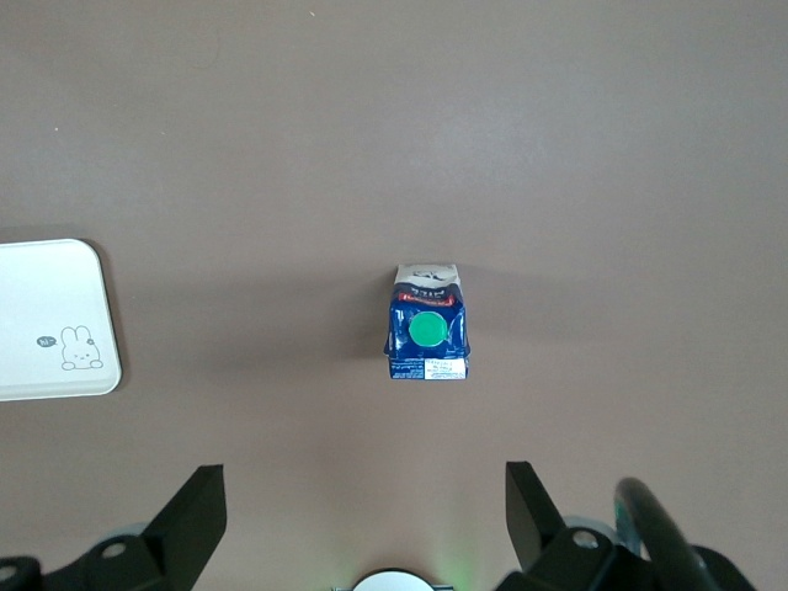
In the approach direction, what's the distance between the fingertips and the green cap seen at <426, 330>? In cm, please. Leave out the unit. 27
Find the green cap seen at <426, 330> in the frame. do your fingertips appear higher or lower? lower
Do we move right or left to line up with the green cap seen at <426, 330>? right
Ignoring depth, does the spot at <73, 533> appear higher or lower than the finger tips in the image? lower
